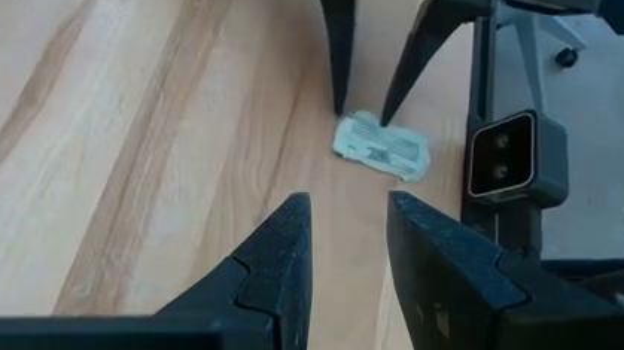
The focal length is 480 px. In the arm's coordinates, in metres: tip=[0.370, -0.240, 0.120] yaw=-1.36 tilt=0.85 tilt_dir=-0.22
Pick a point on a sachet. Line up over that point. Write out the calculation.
Sachet: pixel (384, 148)
Spot straight below the gripper: (207, 263)
Error right in the picture ≈ 0.093 m
Error up in the picture ≈ 0.066 m
Picture right, in the arm's axes = (cos(yaw), sin(yaw)) = (cos(-1.36), sin(-1.36)) = (0.209, -0.978)
Picture up, in the arm's axes = (-sin(yaw), cos(yaw)) = (0.978, 0.209)
Move = error right × picture right + error up × picture up = 0.093 × (0.209, -0.978) + 0.066 × (0.978, 0.209) = (0.084, -0.077) m
Goal = tip + move = (0.370, -0.240) + (0.084, -0.077) = (0.454, -0.317) m
Length of the move = √(0.084² + (-0.077)²) = 0.114 m
Lined up before the move (within 0.02 m)? 0.114 ≥ 0.02, so no
